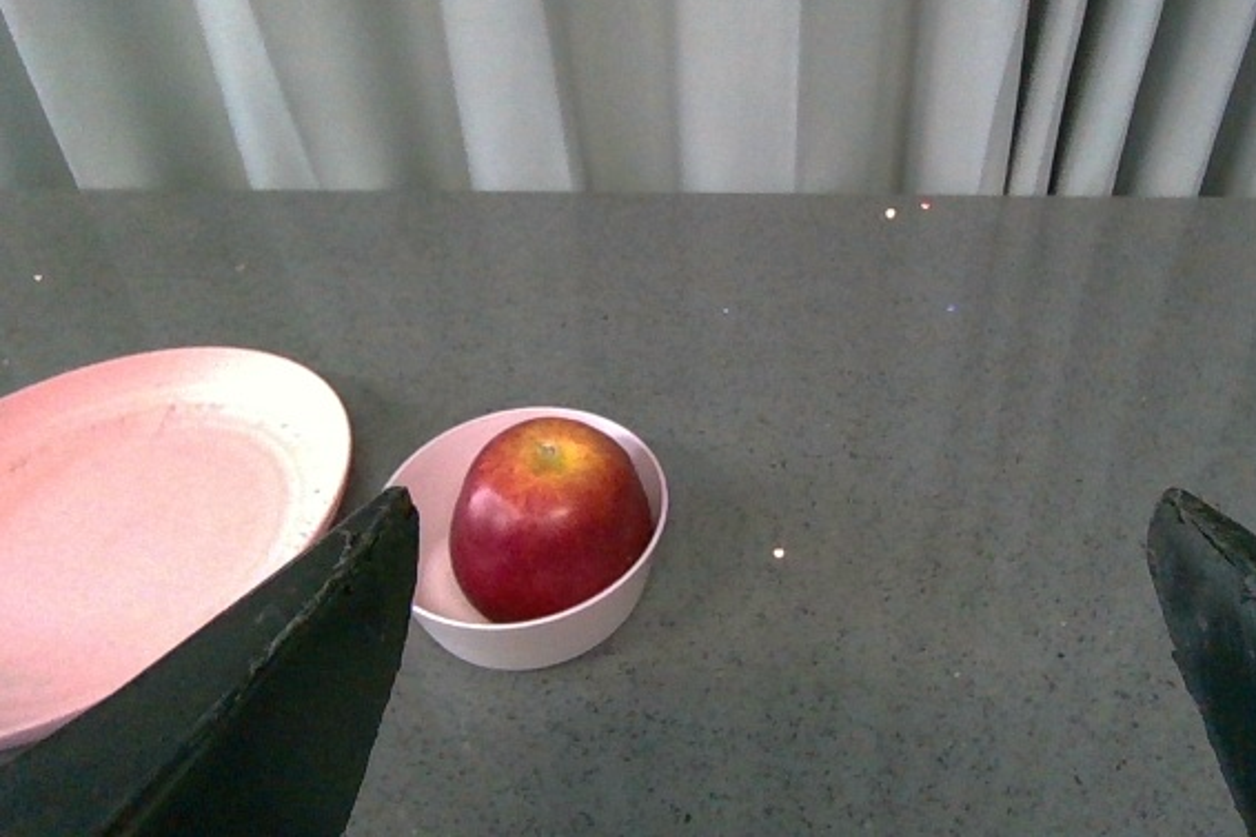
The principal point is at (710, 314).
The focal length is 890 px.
Question: Suppose the camera sits at the origin with axes x forward, y right, z up. Where, in cm, is the apple?
Answer: (33.6, -6.1, -8.0)

